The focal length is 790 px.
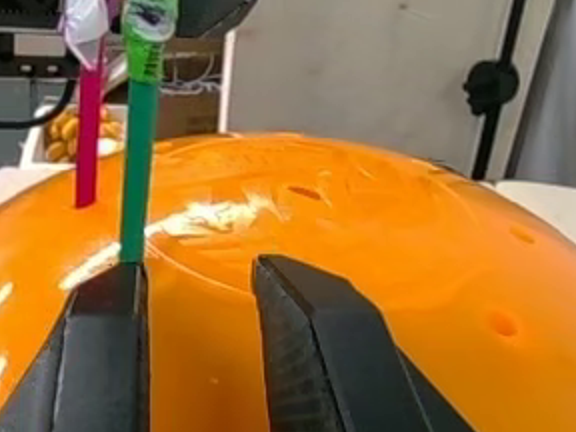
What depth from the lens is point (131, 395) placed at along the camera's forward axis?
2.71 inches

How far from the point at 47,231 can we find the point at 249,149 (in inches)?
1.89

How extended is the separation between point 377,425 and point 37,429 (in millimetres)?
29

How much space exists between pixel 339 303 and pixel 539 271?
0.255ft

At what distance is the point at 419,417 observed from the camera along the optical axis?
70 mm

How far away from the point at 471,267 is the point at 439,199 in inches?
0.90

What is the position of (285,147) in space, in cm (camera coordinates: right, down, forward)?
(-0.1, -1.5, 16.9)

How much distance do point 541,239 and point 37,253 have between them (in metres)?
0.096

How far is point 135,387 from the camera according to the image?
7.0cm

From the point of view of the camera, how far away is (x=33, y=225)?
0.460 feet

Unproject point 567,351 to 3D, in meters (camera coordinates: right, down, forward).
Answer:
(0.045, 0.022, 0.135)

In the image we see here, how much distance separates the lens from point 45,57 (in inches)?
10.08

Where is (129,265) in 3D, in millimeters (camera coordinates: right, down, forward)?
(-19, 6, 92)

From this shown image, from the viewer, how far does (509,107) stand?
1.244m

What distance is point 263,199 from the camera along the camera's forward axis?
0.482ft

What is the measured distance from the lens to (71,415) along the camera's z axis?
6.5cm

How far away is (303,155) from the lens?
16.7 cm
